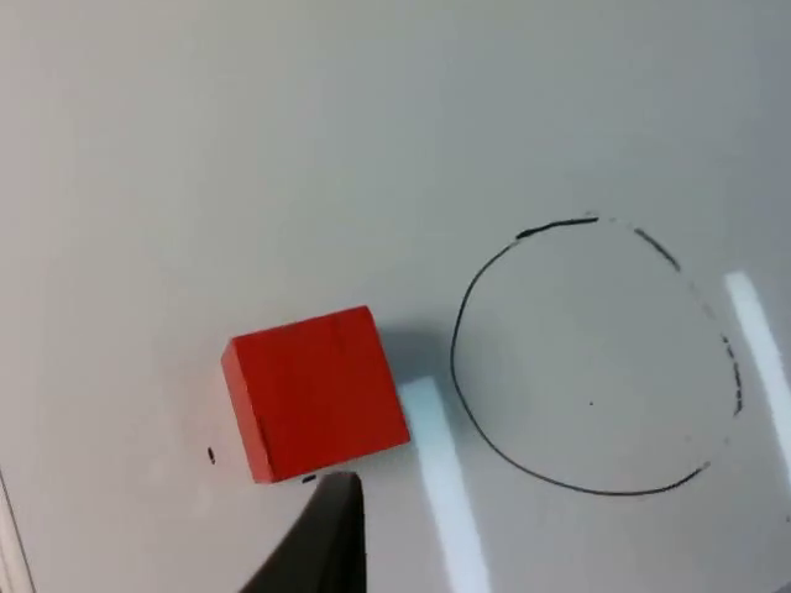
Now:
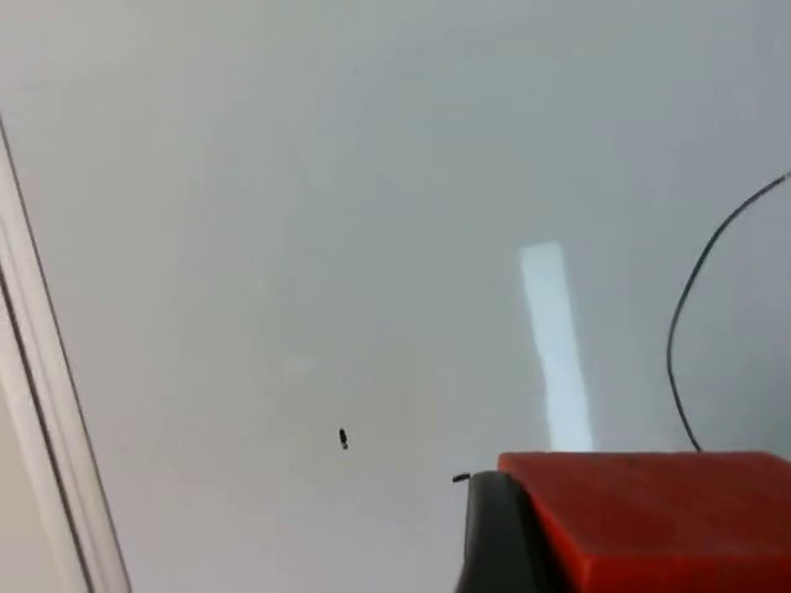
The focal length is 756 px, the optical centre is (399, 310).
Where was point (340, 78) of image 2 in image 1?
[187, 193]
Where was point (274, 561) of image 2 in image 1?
[155, 571]
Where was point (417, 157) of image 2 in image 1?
[249, 245]
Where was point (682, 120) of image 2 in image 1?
[439, 210]
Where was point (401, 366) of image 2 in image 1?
hidden
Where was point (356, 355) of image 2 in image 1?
[213, 394]
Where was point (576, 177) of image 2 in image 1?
[369, 252]
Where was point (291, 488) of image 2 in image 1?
[166, 507]
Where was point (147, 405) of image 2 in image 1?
[42, 448]
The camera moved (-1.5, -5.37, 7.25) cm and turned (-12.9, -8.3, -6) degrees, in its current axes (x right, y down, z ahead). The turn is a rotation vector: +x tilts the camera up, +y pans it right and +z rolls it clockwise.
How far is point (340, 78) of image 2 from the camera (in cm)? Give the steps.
Match in image 1: (187, 193)
Lens distortion: small
Without the rotation = (187, 193) rotated by (12.9, 8.3, 6) degrees = (315, -2)
Disparity in y = -2 - 78 = -80 px
Pixels from centre = -2 - 310 = -312 px
Depth = (focal length × move down - pixels from centre × move ahead) / disparity = (756 × (-5.37) - (-312) × 7.25) / (-80) = (-4059.72 - (-2262)) / (-80) = -1797.72 / (-80) = 22.5 cm
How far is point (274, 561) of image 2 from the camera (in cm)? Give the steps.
Match in image 1: (155, 571)
Lens distortion: small
Without the rotation = (155, 571) rotated by (12.9, 8.3, 6) degrees = (265, 367)
Disparity in y = 367 - 561 = -194 px
Pixels from centre = 367 - 310 = 57 px
Depth = (focal length × move down - pixels from centre × move ahead) / disparity = (756 × (-5.37) - 57 × 7.25) / (-194) = (-4059.72 - 413.25) / (-194) = -4472.97 / (-194) = 23.1 cm
